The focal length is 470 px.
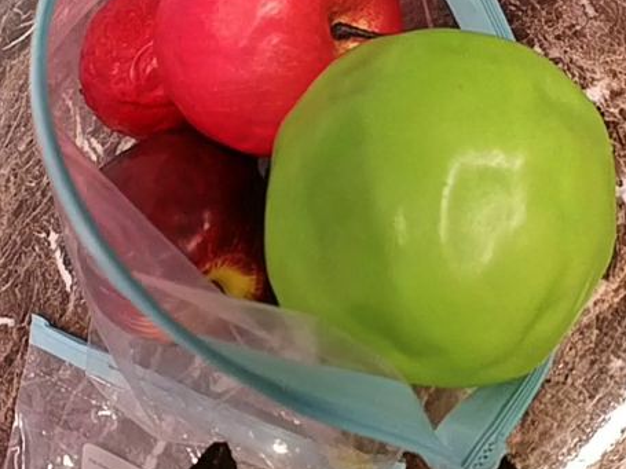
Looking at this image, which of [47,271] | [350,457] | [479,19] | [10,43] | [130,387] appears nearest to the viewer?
[479,19]

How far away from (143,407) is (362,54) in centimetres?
16.9

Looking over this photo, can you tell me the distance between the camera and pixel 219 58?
11.7 cm

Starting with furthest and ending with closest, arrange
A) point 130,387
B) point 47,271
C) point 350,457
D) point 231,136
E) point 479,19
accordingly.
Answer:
point 47,271
point 130,387
point 350,457
point 231,136
point 479,19

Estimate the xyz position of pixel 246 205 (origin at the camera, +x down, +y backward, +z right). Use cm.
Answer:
(-0.9, -15.0, -2.1)

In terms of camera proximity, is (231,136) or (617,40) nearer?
(231,136)

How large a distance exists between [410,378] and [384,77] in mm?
63

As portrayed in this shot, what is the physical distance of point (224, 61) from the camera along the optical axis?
4.61 inches

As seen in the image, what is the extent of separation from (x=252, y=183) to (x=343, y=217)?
7.1cm

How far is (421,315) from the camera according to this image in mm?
83

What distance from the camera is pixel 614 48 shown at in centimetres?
16.2

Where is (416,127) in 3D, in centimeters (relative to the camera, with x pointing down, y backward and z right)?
(-1.9, -8.2, 1.8)

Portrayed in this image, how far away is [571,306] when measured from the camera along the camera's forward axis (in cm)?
8.5

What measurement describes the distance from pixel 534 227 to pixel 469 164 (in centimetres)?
1.6

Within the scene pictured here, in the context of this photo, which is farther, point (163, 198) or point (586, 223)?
point (163, 198)

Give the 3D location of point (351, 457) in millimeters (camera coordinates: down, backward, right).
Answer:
(78, -153, 13)

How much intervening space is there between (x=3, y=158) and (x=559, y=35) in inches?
13.25

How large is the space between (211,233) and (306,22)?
6.7 cm

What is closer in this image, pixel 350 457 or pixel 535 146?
pixel 535 146

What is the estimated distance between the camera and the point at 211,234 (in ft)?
0.461

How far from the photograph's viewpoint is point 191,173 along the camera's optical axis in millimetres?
146

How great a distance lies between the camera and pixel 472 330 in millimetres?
83

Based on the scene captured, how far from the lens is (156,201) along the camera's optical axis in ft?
0.461
